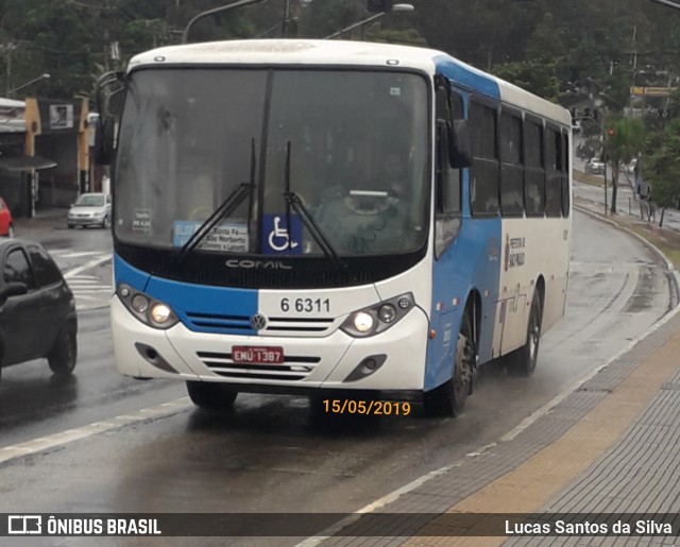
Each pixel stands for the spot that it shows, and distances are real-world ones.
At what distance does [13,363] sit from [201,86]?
421 centimetres

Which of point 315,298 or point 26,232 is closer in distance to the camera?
point 315,298

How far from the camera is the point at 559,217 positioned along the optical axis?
1825cm

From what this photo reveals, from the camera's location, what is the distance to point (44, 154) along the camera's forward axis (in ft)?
230

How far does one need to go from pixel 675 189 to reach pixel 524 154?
57636mm

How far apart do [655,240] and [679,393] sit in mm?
50748

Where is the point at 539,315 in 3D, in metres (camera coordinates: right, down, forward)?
(2.44, 0.52, 17.12)

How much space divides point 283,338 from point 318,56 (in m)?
2.21

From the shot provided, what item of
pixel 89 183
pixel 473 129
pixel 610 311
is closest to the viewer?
pixel 473 129

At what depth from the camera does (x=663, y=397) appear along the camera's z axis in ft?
45.1

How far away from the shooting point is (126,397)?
1341cm

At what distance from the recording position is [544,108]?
54.4 feet

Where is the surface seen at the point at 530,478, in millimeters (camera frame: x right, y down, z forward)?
(1235, 1328, 9070)

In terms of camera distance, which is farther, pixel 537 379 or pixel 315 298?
pixel 537 379

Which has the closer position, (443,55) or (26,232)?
(443,55)

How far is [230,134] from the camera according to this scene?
425 inches

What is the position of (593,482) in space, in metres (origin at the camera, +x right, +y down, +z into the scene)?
(1.61, 1.33, 8.89)

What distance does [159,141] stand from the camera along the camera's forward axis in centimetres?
1096

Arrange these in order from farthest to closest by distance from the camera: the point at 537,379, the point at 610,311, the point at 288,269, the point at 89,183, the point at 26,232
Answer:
the point at 89,183
the point at 26,232
the point at 610,311
the point at 537,379
the point at 288,269

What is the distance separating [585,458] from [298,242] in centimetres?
264

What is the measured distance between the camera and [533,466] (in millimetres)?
9602

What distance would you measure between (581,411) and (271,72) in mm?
4415

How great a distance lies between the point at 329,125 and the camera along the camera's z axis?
10.7m
